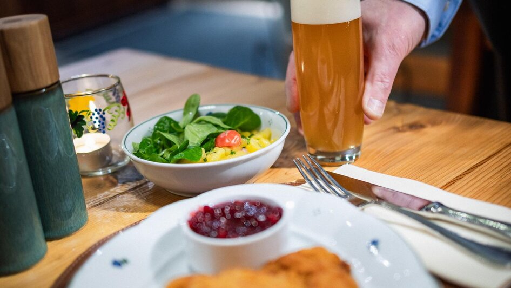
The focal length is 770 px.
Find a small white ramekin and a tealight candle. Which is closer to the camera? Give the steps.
Small white ramekin: pixel (236, 246), depth: about 48.6 cm
Tealight candle: pixel (93, 151), depth: about 65.9 cm
Compare the depths: 48.6 < 65.9
Closer to the camera: small white ramekin
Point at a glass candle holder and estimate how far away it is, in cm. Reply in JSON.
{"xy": [98, 122], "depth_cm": 66.1}
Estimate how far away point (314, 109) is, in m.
0.644
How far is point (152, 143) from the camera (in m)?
0.638
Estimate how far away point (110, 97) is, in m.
0.664
